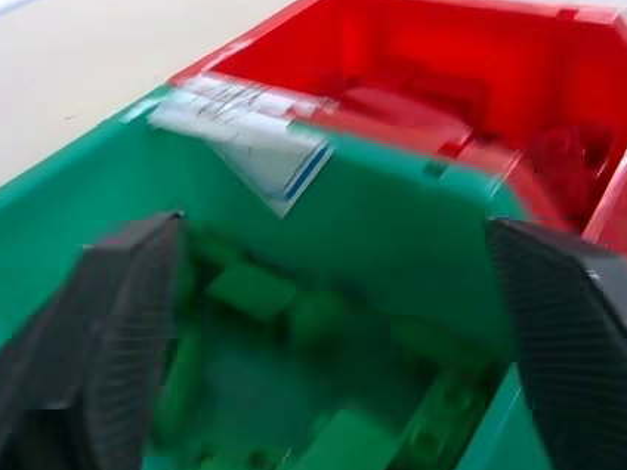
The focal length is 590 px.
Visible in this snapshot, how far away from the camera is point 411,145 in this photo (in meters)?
0.181

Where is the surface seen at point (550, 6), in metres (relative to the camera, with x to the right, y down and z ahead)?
(0.104, -0.100, 0.250)

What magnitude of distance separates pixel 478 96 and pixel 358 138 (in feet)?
0.377

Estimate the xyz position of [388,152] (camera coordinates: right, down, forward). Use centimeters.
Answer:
(2.3, -2.5, 17.9)

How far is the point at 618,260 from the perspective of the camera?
7.7 centimetres

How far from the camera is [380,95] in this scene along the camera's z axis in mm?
268

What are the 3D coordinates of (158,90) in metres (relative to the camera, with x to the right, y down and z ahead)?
(-0.062, -0.058, 0.229)

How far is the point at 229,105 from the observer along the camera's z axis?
21.5cm

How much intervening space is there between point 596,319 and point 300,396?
141mm

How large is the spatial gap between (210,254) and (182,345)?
47mm

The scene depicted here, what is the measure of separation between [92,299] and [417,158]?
0.124 metres

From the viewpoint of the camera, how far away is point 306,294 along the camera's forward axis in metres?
0.219

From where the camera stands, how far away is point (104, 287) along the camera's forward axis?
2.82 inches

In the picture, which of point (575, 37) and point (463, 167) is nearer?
point (463, 167)

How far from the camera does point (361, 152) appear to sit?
18.2cm

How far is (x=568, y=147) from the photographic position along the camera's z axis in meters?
0.237

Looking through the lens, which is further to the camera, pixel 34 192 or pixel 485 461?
pixel 34 192

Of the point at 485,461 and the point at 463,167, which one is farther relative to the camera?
the point at 463,167

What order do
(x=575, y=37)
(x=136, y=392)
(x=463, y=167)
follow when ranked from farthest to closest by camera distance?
(x=575, y=37)
(x=463, y=167)
(x=136, y=392)

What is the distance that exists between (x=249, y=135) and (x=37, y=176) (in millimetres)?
73

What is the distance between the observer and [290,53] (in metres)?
0.281

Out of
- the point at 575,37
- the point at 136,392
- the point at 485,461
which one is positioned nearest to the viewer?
the point at 136,392

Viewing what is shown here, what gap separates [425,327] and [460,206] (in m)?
0.052
